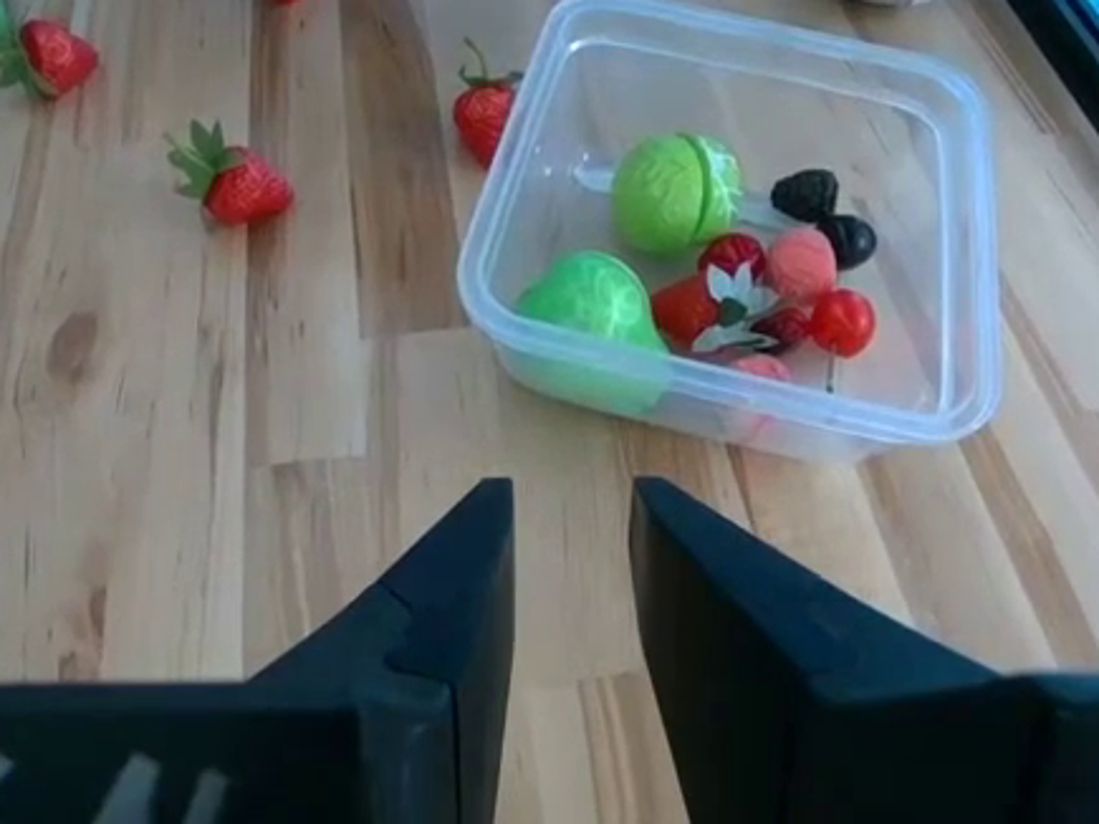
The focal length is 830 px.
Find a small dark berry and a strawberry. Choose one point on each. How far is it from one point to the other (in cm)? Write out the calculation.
Small dark berry: pixel (802, 193), depth ≈ 33.6 cm
Strawberry: pixel (246, 193), depth ≈ 32.9 cm
Offset across the image ≈ 22.5 cm
Depth offset = 33.6 - 32.9 = 0.7 cm
Straight-line distance = sqrt(offset across the image^2 + depth offset^2) = sqrt(22.5^2 + 0.7^2) = 22.5 cm
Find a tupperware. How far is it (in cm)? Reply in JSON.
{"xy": [650, 66], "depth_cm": 37.5}
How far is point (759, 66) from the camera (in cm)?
34.2
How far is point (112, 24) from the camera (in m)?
0.386
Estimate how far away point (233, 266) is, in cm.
32.5
